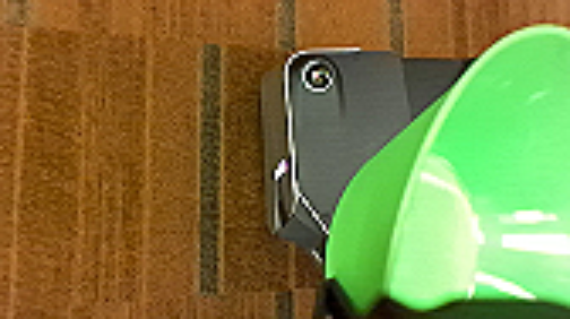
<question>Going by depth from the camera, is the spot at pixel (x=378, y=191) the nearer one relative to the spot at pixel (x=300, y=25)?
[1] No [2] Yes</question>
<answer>[2] Yes</answer>
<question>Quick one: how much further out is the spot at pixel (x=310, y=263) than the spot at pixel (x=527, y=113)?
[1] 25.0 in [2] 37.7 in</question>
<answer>[1] 25.0 in</answer>
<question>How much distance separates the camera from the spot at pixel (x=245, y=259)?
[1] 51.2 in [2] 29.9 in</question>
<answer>[2] 29.9 in</answer>
